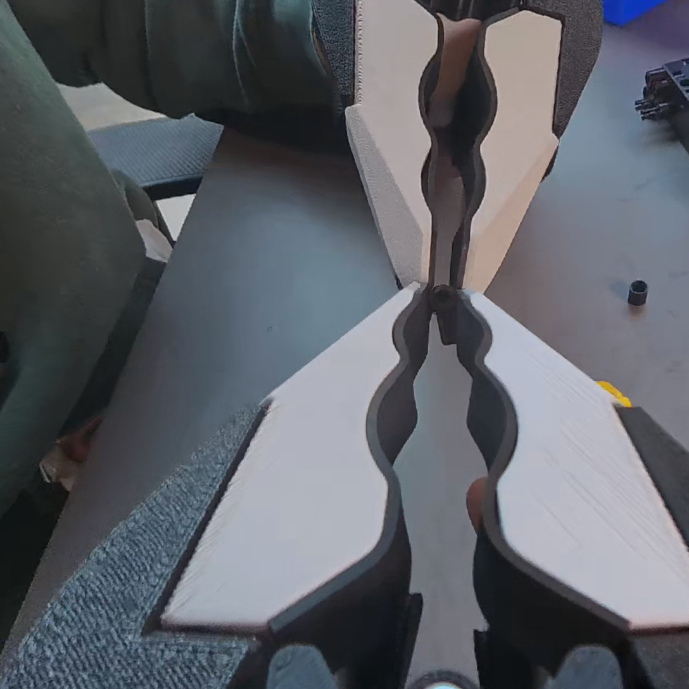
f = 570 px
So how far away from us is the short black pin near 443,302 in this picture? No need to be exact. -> The distance between the lens and the short black pin near 443,302 is 15 centimetres.
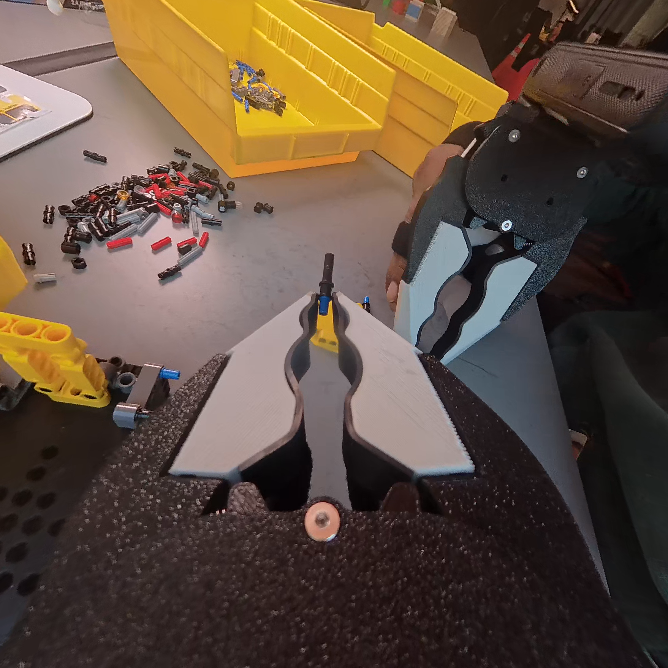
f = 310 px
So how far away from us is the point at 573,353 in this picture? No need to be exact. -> The distance between the lens and the point at 573,353 is 31 centimetres.
